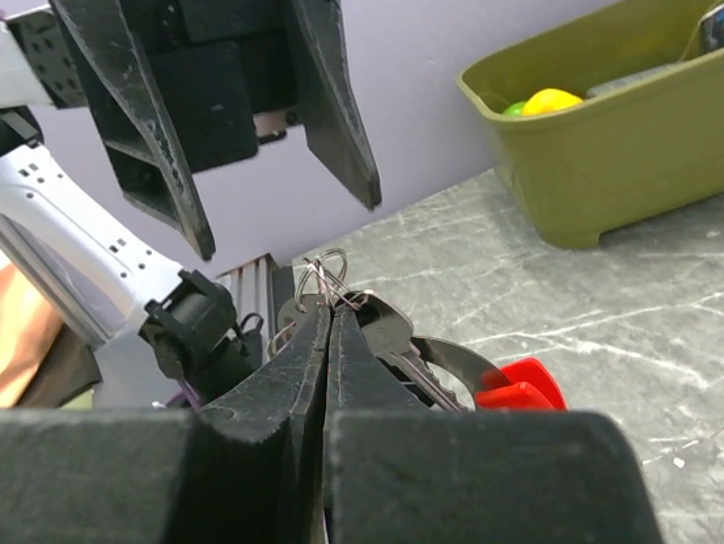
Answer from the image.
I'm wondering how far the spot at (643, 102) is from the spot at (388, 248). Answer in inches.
~14.1 inches

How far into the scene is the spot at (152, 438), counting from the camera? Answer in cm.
~3.3 centimeters

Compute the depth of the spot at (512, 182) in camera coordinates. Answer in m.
~0.577 meters

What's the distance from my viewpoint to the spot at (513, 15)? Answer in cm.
~71.7 centimeters

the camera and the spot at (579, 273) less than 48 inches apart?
yes

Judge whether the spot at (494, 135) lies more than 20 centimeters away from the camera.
yes

